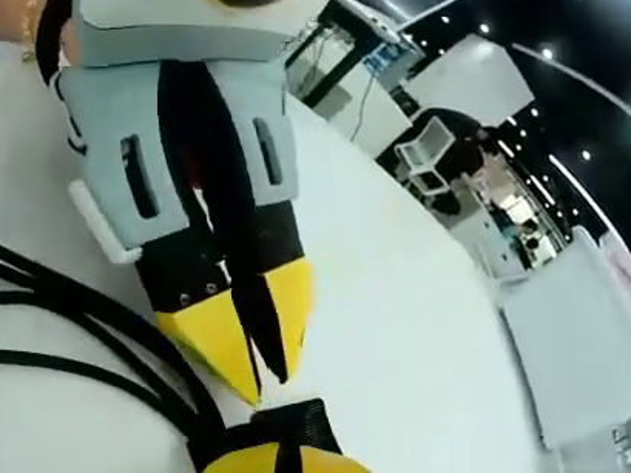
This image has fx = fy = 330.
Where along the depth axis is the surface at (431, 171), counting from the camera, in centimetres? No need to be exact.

290

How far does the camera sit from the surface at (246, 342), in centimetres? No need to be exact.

10

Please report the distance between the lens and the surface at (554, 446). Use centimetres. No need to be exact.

40

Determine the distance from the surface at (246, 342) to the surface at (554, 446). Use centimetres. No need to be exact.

67

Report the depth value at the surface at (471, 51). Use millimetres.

3915

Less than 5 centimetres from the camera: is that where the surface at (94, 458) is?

no

